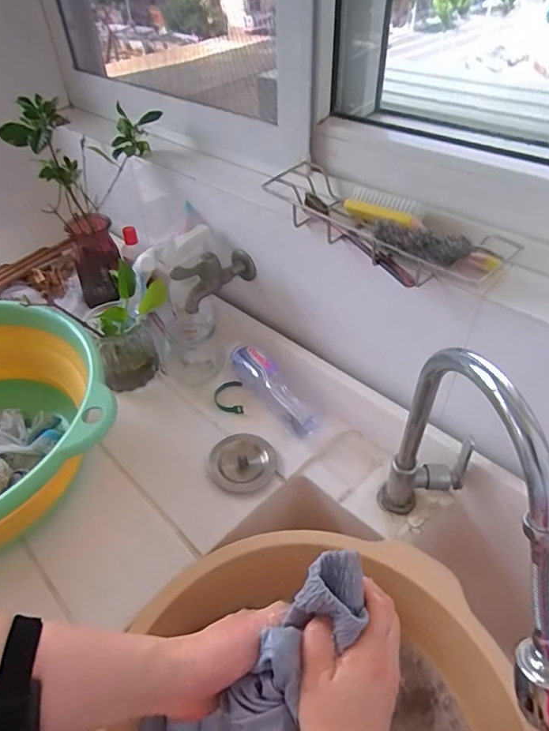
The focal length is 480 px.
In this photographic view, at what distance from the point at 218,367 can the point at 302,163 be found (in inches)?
12.11

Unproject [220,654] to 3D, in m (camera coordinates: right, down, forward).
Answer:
(-0.040, 0.212, 0.350)

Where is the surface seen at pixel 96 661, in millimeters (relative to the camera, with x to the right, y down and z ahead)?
(-125, 208, 332)

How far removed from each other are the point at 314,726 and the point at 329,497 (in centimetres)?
28.1

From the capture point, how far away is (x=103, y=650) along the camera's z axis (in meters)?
0.338

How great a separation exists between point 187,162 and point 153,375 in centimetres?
36.3

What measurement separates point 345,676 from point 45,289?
0.818m

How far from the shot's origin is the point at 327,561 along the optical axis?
1.171ft

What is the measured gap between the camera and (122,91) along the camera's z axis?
876mm

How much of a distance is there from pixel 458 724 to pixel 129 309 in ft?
2.061

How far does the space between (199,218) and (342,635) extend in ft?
1.891

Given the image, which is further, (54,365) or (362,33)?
(54,365)

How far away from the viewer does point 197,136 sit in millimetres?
749

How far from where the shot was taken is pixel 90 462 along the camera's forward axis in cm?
57.7

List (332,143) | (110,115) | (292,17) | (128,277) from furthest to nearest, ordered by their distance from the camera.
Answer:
1. (110,115)
2. (128,277)
3. (332,143)
4. (292,17)

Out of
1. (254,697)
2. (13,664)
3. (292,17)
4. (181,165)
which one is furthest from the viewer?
(181,165)

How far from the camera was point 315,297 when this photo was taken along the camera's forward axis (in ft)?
2.448

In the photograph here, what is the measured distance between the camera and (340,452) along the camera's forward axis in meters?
0.640

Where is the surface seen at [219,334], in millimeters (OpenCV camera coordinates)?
(-85, -48, 723)

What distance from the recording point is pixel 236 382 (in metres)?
0.712

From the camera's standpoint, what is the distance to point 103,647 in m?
0.339

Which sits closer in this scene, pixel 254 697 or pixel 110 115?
pixel 254 697
